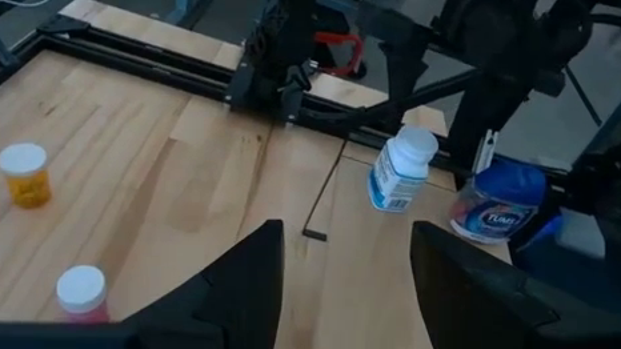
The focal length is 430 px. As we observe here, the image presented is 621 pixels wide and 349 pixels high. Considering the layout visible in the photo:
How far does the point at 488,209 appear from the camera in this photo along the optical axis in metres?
0.415

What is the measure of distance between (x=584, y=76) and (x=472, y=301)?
4.199m

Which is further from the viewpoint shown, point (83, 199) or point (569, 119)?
point (569, 119)

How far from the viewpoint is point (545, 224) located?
0.813 metres

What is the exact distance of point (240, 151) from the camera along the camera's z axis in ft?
2.193

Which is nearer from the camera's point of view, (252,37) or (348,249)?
(348,249)

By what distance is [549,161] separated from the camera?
912 millimetres

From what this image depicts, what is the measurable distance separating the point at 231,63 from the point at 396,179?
1.688 ft

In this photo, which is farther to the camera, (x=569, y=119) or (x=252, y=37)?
(x=569, y=119)

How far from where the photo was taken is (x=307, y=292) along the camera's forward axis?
531 mm

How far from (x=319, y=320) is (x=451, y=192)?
0.238 m

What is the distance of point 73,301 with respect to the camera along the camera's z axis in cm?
37.3

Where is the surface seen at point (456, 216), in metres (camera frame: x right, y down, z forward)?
(0.150, 0.043, 0.443)

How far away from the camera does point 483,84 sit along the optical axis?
386mm

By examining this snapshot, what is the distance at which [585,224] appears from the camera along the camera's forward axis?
810 mm

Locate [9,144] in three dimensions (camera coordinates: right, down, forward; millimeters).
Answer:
(-392, -39, 560)

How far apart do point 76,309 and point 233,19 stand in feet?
8.814

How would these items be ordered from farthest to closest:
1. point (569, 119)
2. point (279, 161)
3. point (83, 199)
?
1. point (569, 119)
2. point (279, 161)
3. point (83, 199)

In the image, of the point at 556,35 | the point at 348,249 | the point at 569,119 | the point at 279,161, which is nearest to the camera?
the point at 556,35

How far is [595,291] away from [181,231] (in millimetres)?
1076

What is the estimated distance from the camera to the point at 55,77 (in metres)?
0.670

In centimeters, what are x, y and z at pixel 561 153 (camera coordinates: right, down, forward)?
(154.3, -12.7, 262.3)

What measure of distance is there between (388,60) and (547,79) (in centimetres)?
13.5
